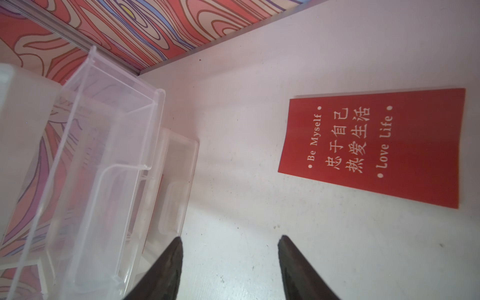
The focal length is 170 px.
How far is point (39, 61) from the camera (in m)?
0.496
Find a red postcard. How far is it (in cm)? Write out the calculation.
Position in the image: (379, 143)
Edge pixels: (368, 190), (374, 93)
Apparent size = sqrt((374 - 368)**2 + (190 - 93)**2) = 97 px
Physical size ~ 9.6 cm
Distance = focal length * physical size / apparent size = 170 * 9.6 / 97 = 16.8 cm
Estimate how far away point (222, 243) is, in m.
0.245
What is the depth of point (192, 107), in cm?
37.6
